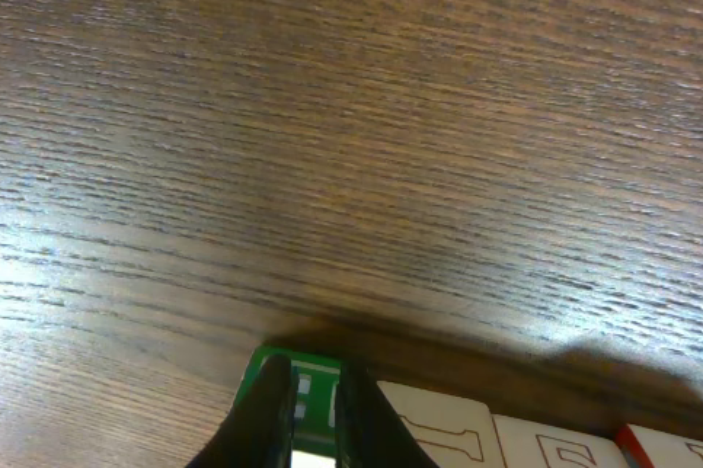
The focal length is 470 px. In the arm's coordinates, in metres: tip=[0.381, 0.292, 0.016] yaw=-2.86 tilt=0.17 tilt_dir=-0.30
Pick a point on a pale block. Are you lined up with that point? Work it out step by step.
Pale block: pixel (447, 419)
Going straight down, the gripper lands at: (324, 315)
Offset right in the picture ≈ 0.031 m
Offset up in the picture ≈ -0.019 m
Picture right, in the arm's axes = (cos(yaw), sin(yaw)) = (cos(-2.86), sin(-2.86)) = (-0.961, -0.278)
Picture up, in the arm's axes = (-sin(yaw), cos(yaw)) = (0.278, -0.961)
Move = offset right * picture right + offset up * picture up = 0.031 * (-0.961, -0.278) + (-0.019) * (0.278, -0.961) = (-0.035, 0.010) m
Goal = tip + move = (0.381, 0.292) + (-0.035, 0.010) = (0.346, 0.302) m
Length of the move = sqrt((-0.035)^2 + 0.010^2) = 0.036 m
Lined up (within 0.02 m)? 0.036 >= 0.02, so no
